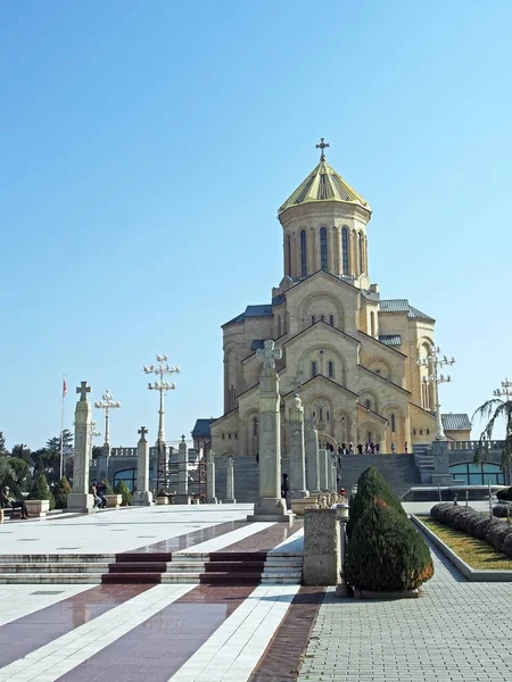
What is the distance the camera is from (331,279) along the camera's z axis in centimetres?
5506

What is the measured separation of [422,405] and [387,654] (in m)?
52.1

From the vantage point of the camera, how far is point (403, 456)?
152ft

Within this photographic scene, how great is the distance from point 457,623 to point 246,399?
147 feet

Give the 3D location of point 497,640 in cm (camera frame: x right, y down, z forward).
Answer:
(199, 247, 663)

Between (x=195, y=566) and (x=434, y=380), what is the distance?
40.4m

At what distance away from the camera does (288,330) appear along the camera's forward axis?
56.7 m

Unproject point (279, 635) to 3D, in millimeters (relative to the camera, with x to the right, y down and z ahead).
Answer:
(200, 2527, 6898)

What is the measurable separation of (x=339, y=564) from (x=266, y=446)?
7.99 m

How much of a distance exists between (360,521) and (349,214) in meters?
50.6

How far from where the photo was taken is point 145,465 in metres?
33.6

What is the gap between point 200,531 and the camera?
15.8 m

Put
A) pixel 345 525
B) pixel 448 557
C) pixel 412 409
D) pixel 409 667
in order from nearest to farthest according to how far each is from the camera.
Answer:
1. pixel 409 667
2. pixel 345 525
3. pixel 448 557
4. pixel 412 409

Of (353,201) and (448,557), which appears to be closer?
(448,557)

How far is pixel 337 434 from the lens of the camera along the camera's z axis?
50.1 metres

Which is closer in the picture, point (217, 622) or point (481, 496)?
point (217, 622)

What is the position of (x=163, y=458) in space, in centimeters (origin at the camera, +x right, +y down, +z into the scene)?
(-497, 631, 4316)

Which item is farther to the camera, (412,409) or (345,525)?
(412,409)

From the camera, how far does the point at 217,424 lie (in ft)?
175

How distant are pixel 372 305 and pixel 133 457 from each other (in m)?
20.0

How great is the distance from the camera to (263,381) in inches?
708

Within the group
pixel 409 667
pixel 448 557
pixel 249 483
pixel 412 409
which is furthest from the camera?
pixel 412 409

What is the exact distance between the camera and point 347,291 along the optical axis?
5509 centimetres
